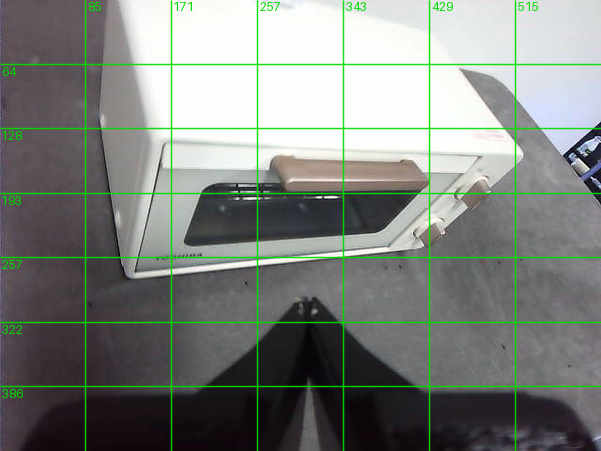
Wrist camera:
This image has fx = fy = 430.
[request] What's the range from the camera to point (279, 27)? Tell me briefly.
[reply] Point (279, 27) lies at roughly 37.7 centimeters from the camera.
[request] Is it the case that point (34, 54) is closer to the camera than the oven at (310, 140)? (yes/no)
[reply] No
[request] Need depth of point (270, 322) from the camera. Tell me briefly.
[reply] The depth of point (270, 322) is 43.4 centimeters.
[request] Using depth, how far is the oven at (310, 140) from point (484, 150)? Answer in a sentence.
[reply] In the real scene, the oven at (310, 140) and point (484, 150) are separated by 18.7 centimeters, point to point.
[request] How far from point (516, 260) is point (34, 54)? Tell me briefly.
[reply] distance from point (34, 54) to point (516, 260) is roughly 72.2 centimeters
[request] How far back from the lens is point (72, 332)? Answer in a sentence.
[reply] From the viewpoint of this photo, point (72, 332) is 35.5 centimeters away.
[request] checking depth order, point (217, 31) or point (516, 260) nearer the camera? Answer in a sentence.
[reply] Between point (217, 31) and point (516, 260), the one more in the foreground is point (217, 31).
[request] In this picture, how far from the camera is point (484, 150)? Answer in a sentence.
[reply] The estimated depth of point (484, 150) from the camera is 39.5 centimeters.
